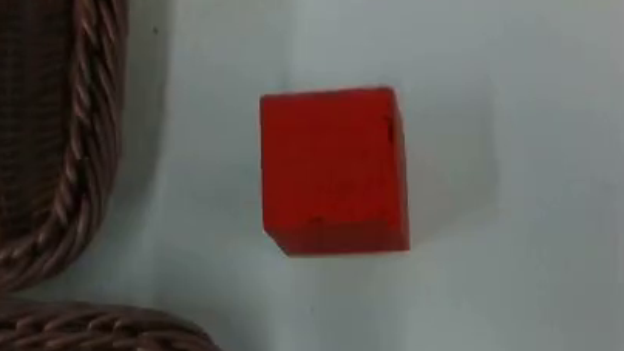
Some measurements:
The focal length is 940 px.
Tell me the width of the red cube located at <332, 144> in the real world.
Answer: 49 millimeters
